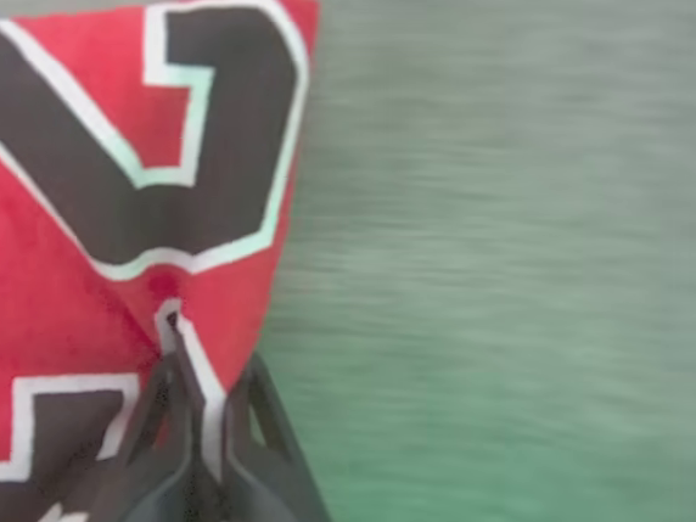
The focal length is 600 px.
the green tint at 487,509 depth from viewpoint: 10 cm
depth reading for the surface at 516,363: 11 cm
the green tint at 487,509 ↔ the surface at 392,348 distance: 3 cm
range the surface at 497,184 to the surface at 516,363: 3 cm
